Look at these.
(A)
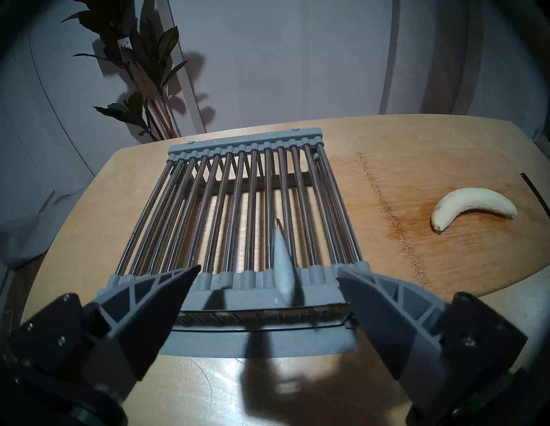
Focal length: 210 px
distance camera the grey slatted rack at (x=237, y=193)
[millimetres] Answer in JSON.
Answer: {"value_mm": 217}
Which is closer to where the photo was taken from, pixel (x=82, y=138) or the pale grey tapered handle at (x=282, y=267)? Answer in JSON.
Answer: {"value": "pale grey tapered handle at (x=282, y=267)"}
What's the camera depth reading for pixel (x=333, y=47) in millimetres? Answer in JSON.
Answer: {"value_mm": 1097}
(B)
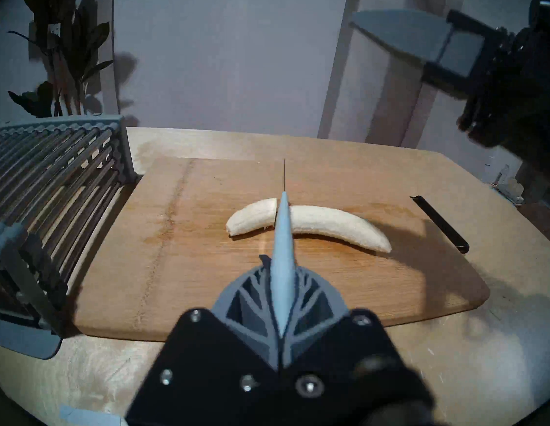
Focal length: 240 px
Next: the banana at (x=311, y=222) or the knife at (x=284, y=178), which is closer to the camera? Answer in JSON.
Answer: {"value": "banana"}
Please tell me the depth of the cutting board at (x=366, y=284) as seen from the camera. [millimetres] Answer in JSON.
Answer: {"value_mm": 202}
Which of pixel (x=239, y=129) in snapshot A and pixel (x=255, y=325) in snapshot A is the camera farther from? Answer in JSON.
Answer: {"value": "pixel (x=239, y=129) in snapshot A"}
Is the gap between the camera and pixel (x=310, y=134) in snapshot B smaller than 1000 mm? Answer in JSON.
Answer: {"value": false}
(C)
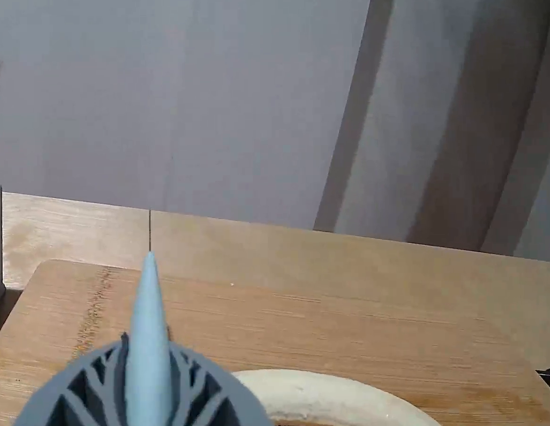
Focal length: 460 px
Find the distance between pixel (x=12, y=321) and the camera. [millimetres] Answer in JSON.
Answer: {"value_mm": 251}
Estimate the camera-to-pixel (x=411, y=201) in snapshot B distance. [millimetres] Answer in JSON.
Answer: {"value_mm": 327}
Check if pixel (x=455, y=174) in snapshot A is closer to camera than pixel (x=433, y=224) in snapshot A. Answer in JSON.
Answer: {"value": false}
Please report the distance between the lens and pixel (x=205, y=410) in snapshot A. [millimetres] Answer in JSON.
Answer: {"value_mm": 155}
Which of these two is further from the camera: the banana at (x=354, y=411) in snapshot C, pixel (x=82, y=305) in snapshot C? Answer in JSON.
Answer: {"value": "pixel (x=82, y=305) in snapshot C"}
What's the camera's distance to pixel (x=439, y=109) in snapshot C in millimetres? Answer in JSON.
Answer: {"value_mm": 1775}
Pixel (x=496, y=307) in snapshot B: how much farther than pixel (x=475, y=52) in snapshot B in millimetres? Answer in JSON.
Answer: {"value_mm": 117}
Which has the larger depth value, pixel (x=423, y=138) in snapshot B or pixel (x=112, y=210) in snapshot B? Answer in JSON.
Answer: {"value": "pixel (x=423, y=138) in snapshot B"}
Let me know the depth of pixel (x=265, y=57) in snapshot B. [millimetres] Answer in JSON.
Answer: {"value_mm": 1211}
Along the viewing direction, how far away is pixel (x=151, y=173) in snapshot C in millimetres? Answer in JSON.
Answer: {"value_mm": 1616}
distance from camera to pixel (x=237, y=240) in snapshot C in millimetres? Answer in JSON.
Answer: {"value_mm": 493}
